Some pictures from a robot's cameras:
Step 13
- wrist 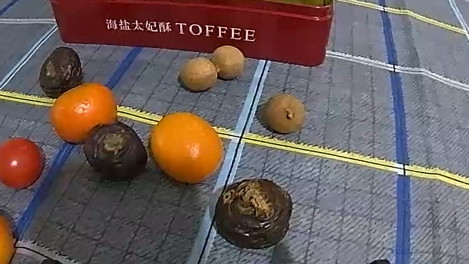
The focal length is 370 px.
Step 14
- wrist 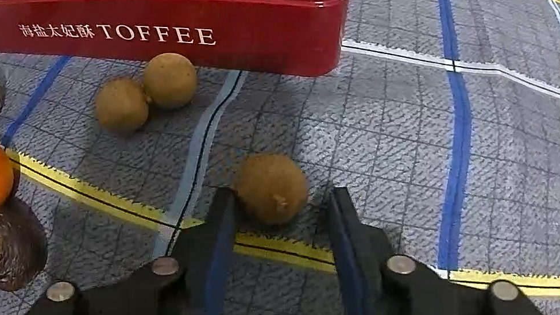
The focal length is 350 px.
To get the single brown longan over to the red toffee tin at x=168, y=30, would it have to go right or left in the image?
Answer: left
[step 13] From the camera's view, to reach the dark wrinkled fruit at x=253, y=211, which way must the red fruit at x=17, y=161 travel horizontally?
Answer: right
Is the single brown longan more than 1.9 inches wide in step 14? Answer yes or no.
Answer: no
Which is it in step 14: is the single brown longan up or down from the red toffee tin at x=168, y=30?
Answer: down
